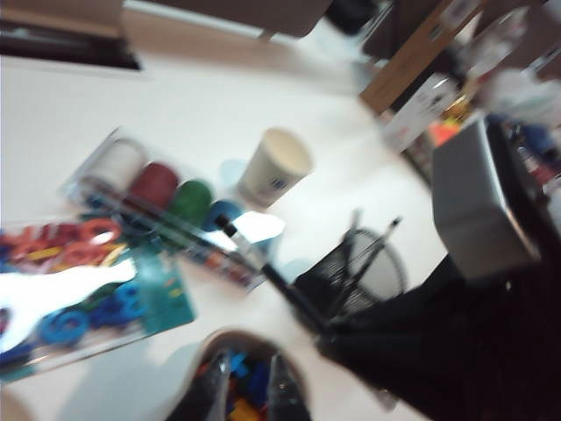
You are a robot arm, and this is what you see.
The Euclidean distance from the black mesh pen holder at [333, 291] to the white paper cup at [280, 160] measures 16.3 centimetres.
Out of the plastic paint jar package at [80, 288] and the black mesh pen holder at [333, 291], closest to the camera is the plastic paint jar package.
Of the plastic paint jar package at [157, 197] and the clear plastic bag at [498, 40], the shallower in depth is the plastic paint jar package.
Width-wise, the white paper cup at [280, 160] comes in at 6.1 centimetres.
